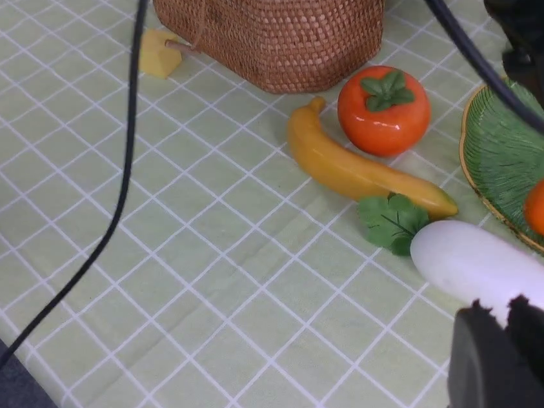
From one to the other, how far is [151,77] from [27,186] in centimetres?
18.1

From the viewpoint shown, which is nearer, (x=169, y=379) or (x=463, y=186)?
(x=169, y=379)

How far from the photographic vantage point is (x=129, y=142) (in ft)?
1.913

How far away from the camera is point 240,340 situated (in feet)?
1.495

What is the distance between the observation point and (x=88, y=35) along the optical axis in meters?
0.709

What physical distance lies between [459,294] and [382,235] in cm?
7.6

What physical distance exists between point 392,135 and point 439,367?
0.659 feet

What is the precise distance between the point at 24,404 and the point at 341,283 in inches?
41.94

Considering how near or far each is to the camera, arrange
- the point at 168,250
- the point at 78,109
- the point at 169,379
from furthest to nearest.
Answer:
the point at 78,109, the point at 168,250, the point at 169,379

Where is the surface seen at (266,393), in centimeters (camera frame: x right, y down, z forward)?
(-0.4, 13.9, 42.9)

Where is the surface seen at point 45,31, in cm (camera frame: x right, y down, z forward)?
(-27.6, -21.1, 71.9)

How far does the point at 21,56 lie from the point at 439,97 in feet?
1.573

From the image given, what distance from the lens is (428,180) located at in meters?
0.539

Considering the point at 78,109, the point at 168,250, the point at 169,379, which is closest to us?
the point at 169,379

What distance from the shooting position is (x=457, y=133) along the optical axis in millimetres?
570

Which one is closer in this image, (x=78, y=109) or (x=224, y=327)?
(x=224, y=327)

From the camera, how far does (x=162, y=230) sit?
1.722 ft

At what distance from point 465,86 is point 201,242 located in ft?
1.052

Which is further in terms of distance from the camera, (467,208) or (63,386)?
(467,208)

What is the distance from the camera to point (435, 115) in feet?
1.932

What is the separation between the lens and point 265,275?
0.488m

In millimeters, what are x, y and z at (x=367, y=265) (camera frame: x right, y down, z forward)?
(80, 52, 488)

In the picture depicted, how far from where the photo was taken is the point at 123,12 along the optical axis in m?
0.732
